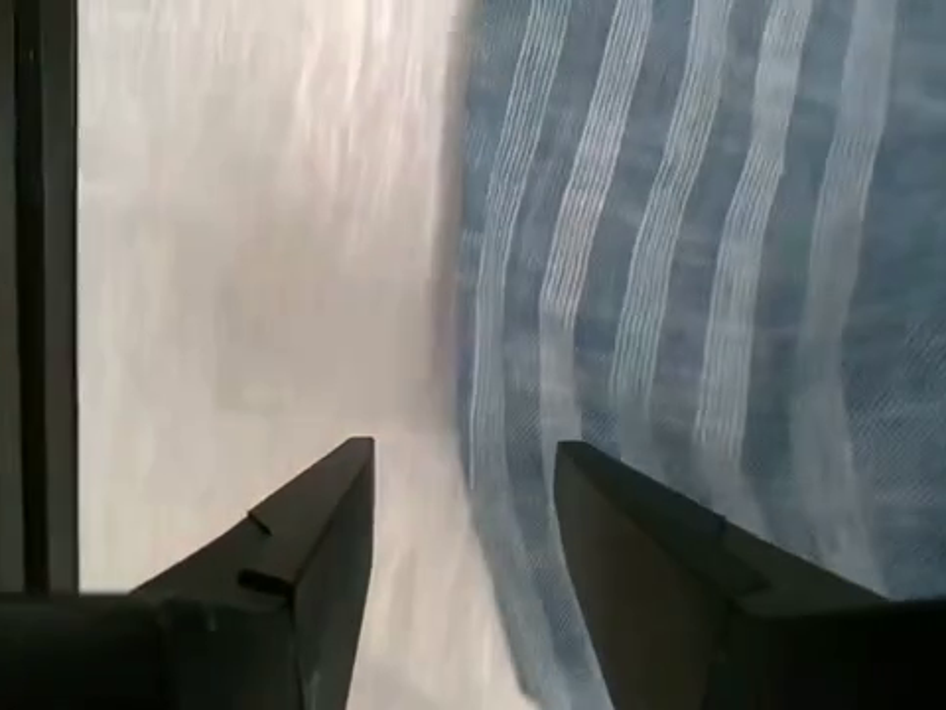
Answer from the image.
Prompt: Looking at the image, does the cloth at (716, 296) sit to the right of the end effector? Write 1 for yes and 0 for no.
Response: 1

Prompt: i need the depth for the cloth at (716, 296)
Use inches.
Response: ~5.3 in

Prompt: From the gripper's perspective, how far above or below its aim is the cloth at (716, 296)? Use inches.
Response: up: 0.8 in

